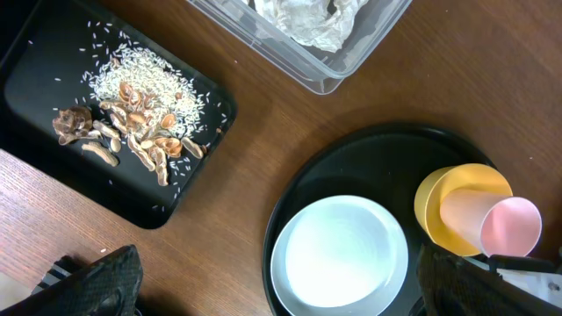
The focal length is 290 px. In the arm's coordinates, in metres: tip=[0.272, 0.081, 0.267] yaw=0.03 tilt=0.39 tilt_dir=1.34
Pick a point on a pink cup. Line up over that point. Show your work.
Pink cup: pixel (496, 220)
Going straight down, the gripper lands at: (258, 166)
Gap right in the image ~ 0.263 m
Gap up in the image ~ -0.051 m
Image right, in the arm's axes = (cos(yaw), sin(yaw)) = (cos(0.03), sin(0.03)) = (1.000, 0.030)
Image up, in the arm's axes = (-sin(yaw), cos(yaw)) = (-0.030, 1.000)
Move = gap right * image right + gap up * image up = 0.263 * (1.000, 0.030) + (-0.051) * (-0.030, 1.000) = (0.265, -0.043) m
Target = tip + move = (0.272, 0.081) + (0.265, -0.043) = (0.537, 0.038) m
Length of the move = sqrt(0.265**2 + (-0.043)**2) = 0.268 m
Lined up before the move (within 0.02 m)? 0.268 >= 0.02, so no
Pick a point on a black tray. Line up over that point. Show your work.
Black tray: pixel (44, 61)
Going straight down, the gripper lands at: (258, 166)
Gap right in the image ~ -0.250 m
Gap up in the image ~ 0.125 m
Image right, in the arm's axes = (cos(yaw), sin(yaw)) = (cos(0.03), sin(0.03)) = (1.000, 0.030)
Image up, in the arm's axes = (-sin(yaw), cos(yaw)) = (-0.030, 1.000)
Move = gap right * image right + gap up * image up = -0.250 * (1.000, 0.030) + 0.125 * (-0.030, 1.000) = (-0.254, 0.117) m
Target = tip + move = (0.272, 0.081) + (-0.254, 0.117) = (0.018, 0.198) m
Length of the move = sqrt((-0.254)**2 + 0.117**2) = 0.280 m
Lined up before the move (within 0.02 m)? 0.280 >= 0.02, so no
